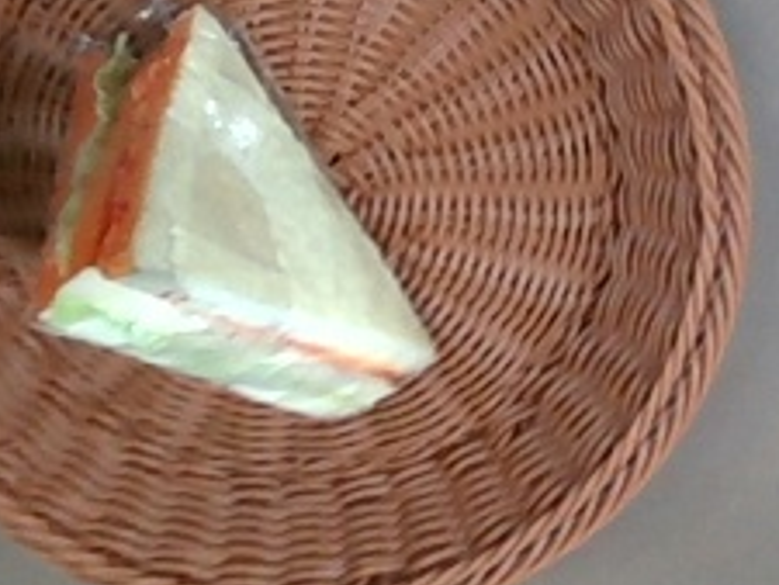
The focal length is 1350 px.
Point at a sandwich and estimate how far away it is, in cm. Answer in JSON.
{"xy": [209, 257], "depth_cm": 36.3}
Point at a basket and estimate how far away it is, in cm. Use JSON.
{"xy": [479, 22], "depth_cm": 43.8}
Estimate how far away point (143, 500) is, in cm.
47.2
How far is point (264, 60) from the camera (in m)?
0.439
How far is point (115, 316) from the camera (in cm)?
36.1
